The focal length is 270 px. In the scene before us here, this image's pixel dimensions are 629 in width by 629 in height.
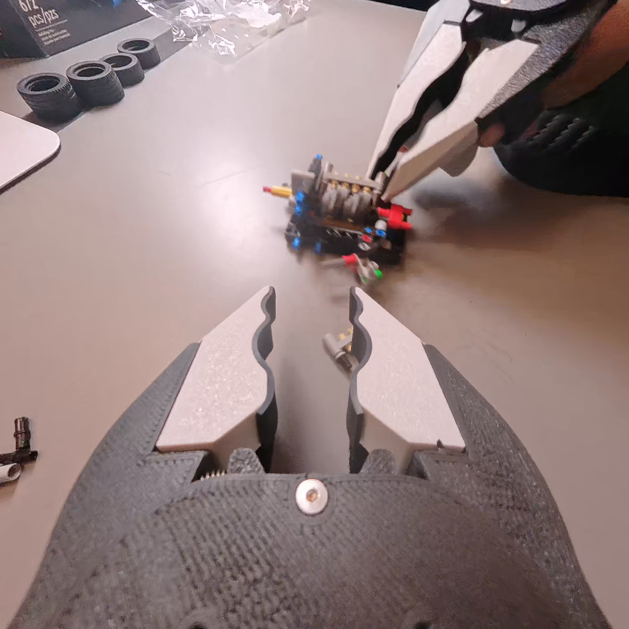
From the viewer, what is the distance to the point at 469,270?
203 mm

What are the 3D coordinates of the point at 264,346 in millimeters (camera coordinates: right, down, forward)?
(-20, 13, 105)

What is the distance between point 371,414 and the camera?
70mm

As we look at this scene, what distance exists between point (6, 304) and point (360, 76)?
42.0 cm

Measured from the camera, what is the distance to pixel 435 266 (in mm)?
203

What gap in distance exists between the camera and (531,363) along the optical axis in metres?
0.17

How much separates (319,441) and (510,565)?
0.363 ft

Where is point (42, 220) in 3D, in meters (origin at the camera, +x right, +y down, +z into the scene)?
(-0.211, -0.073, 0.206)

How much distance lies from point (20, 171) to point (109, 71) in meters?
0.14

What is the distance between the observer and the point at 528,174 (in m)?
0.25

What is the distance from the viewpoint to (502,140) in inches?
7.02

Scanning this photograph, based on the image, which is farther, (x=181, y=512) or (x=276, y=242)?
(x=276, y=242)

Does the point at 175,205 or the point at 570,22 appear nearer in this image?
the point at 570,22

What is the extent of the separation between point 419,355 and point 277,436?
95mm

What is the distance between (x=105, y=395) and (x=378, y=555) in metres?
0.17

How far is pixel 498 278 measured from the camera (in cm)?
20.0

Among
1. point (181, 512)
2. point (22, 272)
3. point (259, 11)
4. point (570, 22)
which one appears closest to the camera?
point (181, 512)

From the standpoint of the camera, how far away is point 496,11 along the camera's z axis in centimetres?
15.1

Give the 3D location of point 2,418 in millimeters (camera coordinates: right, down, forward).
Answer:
(-168, 56, 143)

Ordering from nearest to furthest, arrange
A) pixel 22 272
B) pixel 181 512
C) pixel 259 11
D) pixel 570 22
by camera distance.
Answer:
pixel 181 512 < pixel 570 22 < pixel 22 272 < pixel 259 11

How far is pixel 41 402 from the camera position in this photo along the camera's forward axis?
148 mm

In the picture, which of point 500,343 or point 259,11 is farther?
point 259,11

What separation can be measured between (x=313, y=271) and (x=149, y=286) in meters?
0.12
